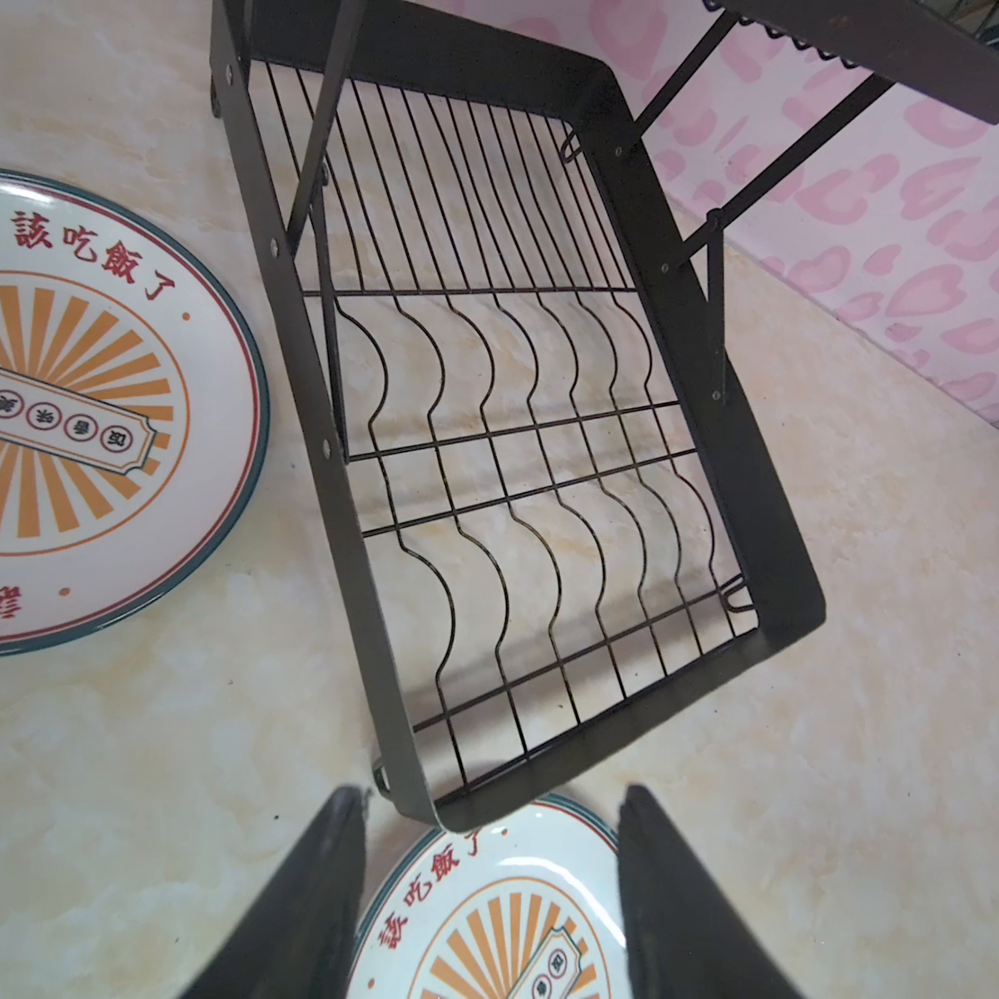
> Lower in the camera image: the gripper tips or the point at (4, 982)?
the point at (4, 982)
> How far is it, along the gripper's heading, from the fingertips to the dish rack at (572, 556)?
23.5 cm
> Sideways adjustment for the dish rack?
right by 5.1 cm
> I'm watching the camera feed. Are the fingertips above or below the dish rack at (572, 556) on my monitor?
below
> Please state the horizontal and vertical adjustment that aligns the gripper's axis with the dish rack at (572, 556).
right by 5.1 cm; down by 10.1 cm
